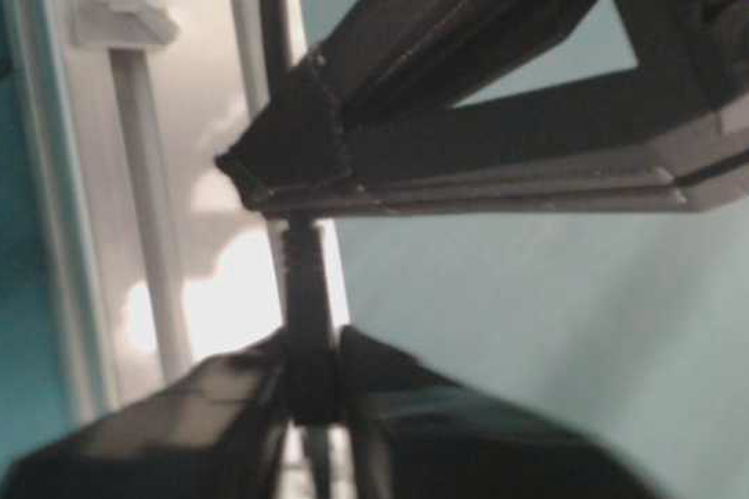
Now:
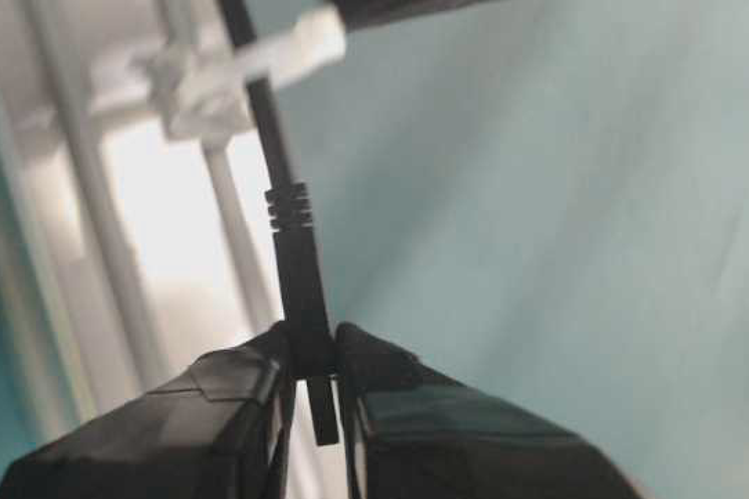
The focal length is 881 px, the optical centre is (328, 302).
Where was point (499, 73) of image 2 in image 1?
[623, 365]
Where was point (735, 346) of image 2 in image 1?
out of view
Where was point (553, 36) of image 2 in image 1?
[684, 316]
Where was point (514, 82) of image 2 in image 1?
[638, 370]
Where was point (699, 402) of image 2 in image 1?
out of view
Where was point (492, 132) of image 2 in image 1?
[610, 426]
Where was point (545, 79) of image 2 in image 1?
[671, 362]
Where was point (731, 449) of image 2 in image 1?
out of view
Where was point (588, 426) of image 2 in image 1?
out of view
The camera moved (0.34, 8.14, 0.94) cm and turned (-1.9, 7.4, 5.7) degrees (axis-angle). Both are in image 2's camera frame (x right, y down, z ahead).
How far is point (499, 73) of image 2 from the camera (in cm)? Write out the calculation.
Same point in image 1: (623, 365)
Lens distortion: small
Corrected for the turn = (623, 365) rotated by (1.9, -7.4, -5.7) degrees = (504, 311)
Shift in y = 311 - 73 = 238 px
Pixels from centre = 311 - 302 = 9 px
Depth = (focal length * move down - pixels from centre * move ahead) / shift = (881 * 8.14 - 9 * 0.94) / 238 = (7171.34 - 8.46) / 238 = 7162.88 / 238 = 30.1 cm
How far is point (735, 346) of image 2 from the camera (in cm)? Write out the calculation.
Same point in image 1: out of view, so can't triangulate
Estimated depth ≈ 39.9 cm
